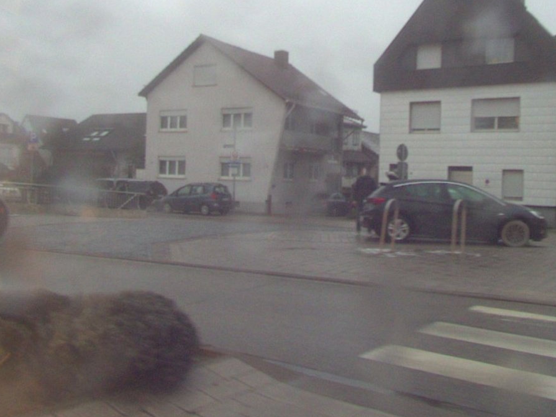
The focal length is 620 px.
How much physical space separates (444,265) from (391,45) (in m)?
22.3

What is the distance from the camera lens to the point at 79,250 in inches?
486

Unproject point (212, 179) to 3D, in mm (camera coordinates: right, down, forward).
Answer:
(-3848, -1702, 36348)

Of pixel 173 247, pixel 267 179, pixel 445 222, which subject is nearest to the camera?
pixel 173 247

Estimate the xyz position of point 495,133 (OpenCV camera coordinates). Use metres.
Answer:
(9.97, -3.36, 28.07)

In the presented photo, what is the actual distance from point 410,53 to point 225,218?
1244cm

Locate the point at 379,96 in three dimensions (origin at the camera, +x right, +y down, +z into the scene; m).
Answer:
(5.22, -5.59, 31.28)

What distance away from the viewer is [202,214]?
105ft

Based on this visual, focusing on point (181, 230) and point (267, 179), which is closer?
point (181, 230)

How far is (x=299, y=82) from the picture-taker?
4139 centimetres

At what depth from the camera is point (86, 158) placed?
5896 centimetres

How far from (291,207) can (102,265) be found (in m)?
26.6

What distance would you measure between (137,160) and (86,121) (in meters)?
18.8

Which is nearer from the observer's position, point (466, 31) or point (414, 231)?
point (414, 231)

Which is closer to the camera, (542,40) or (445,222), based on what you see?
(445,222)

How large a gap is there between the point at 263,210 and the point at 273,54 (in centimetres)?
1250

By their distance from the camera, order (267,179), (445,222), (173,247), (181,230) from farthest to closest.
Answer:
(267,179) → (181,230) → (445,222) → (173,247)

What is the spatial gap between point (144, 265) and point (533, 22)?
901 inches

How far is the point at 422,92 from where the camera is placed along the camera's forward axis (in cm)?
3006

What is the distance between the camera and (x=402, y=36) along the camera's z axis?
30.3 metres

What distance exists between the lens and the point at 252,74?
34.7 meters

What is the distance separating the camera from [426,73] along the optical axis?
29.7 m

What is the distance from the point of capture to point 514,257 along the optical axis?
11.4m
